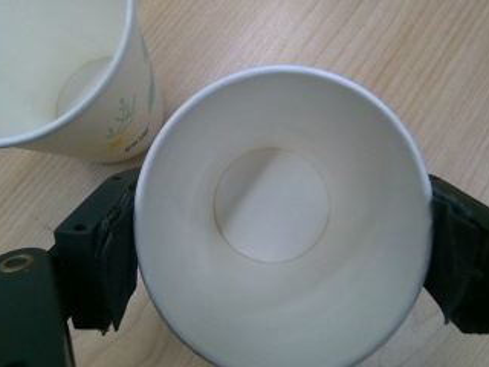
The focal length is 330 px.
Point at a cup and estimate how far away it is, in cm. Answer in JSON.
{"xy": [283, 213], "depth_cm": 14.0}
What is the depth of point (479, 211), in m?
0.07
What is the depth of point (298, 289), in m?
0.10
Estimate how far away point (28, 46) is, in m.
0.14
